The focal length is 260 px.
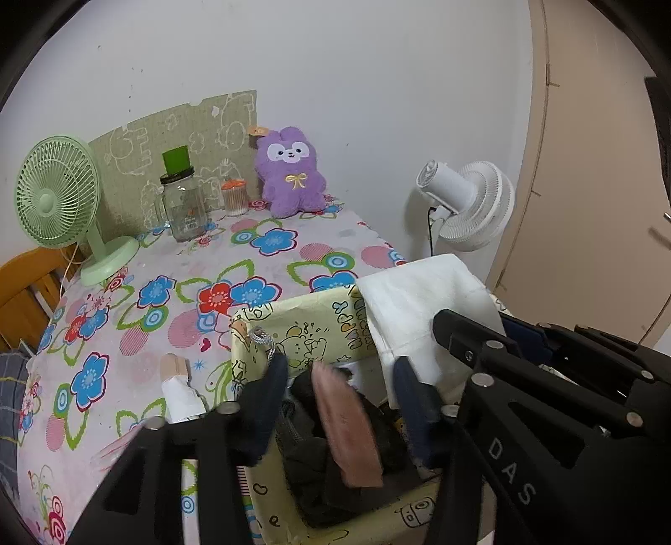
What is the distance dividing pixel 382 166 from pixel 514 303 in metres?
0.939

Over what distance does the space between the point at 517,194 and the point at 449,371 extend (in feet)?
3.820

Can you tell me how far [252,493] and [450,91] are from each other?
3.133ft

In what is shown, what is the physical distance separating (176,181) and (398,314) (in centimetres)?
45.8

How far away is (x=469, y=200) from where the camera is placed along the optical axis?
1.994ft

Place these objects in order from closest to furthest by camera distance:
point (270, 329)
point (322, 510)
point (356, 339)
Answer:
point (322, 510) < point (270, 329) < point (356, 339)

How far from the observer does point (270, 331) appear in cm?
17.7

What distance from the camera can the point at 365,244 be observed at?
1.395 feet

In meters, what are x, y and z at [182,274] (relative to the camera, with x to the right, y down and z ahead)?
(-0.255, -0.030, 0.366)

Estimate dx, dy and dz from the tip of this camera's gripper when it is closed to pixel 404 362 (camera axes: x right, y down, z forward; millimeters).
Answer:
(28, -5, -26)

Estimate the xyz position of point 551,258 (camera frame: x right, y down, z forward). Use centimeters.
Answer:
(88.7, -14.3, 79.5)

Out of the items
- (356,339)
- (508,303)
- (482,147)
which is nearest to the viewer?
(356,339)

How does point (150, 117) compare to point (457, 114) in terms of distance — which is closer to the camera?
point (150, 117)

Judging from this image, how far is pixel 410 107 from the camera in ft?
1.896

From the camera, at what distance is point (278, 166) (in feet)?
1.544

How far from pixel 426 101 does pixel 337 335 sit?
2.480 ft

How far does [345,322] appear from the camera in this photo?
0.640 feet

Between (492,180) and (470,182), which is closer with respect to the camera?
(492,180)

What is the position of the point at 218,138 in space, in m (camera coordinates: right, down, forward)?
(-0.274, -0.355, 0.467)

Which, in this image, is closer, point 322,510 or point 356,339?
point 322,510

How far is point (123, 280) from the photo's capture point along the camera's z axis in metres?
0.359

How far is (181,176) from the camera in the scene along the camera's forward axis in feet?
1.230

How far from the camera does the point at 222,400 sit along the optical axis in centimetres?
21.4

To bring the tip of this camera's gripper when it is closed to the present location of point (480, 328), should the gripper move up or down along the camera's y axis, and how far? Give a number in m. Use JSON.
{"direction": "up", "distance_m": 0.020}

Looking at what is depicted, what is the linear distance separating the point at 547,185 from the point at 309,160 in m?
0.952

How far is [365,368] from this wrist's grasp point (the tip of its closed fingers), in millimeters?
104

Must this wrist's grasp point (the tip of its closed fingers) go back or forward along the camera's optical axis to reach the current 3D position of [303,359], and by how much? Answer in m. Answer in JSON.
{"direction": "forward", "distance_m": 0.075}
